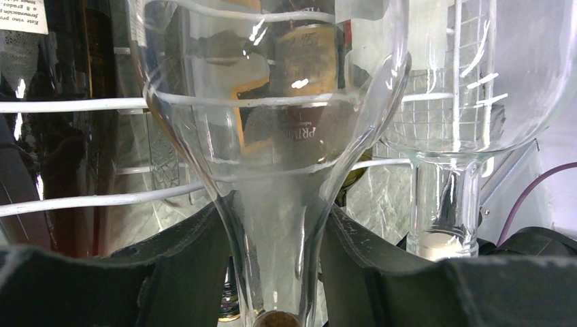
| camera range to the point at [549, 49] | 11 centimetres |
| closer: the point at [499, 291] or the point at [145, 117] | the point at [499, 291] |
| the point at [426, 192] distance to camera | 14 centimetres |
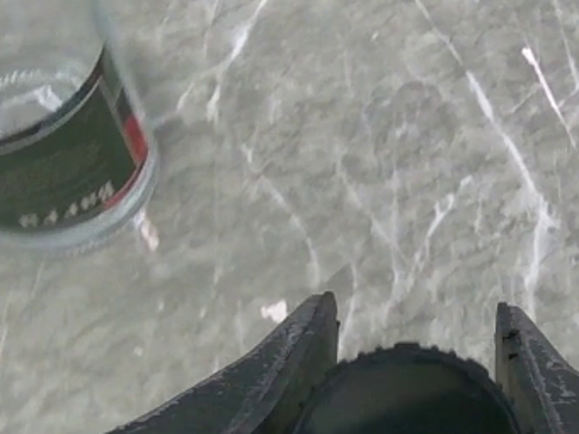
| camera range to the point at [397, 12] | 42 centimetres |
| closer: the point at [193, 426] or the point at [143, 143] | the point at [193, 426] |
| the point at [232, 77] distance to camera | 41 centimetres |
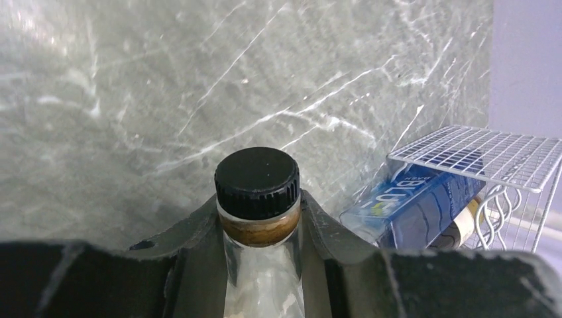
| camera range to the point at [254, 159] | 12 centimetres |
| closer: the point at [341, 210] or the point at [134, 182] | the point at [134, 182] |
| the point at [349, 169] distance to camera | 31 centimetres |
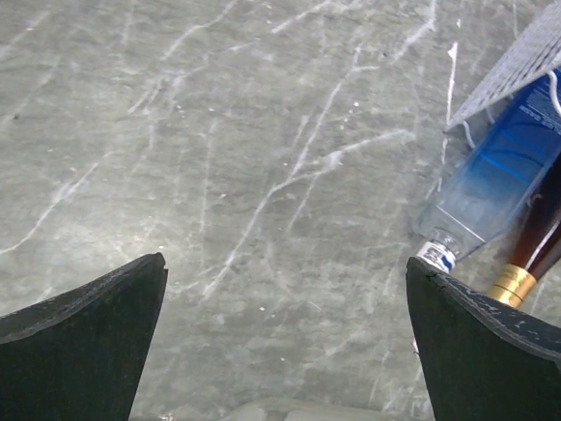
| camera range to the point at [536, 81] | 36 centimetres |
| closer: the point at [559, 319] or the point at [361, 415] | the point at [361, 415] |
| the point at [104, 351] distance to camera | 11 centimetres |
